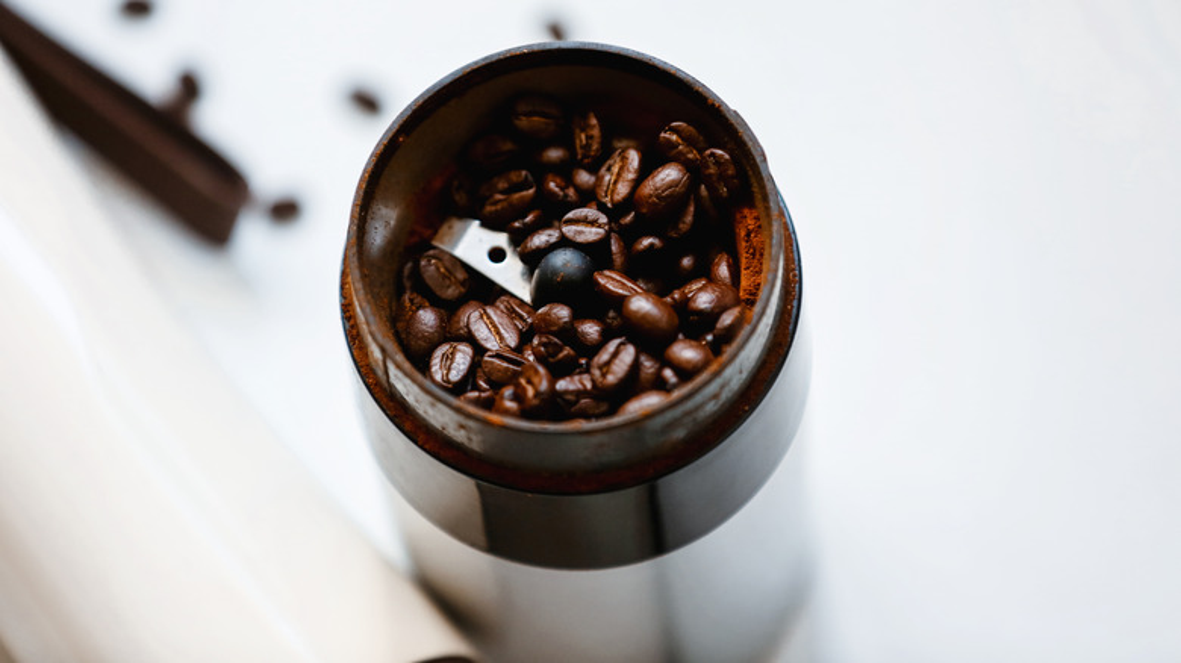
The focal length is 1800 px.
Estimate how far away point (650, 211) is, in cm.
30.3
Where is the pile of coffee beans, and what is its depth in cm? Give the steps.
Position in the image: (583, 265)
Edges: (426, 371), (735, 165)
Size in the image = sqrt((735 - 426)^2 + (371 - 165)^2) = 371 px
Actual size ≈ 6.3 cm
Depth = focal length * actual size / size in the image = 1800 * 6.3 / 371 = 30.6 cm
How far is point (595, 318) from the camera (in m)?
0.31
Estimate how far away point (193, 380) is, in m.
0.39
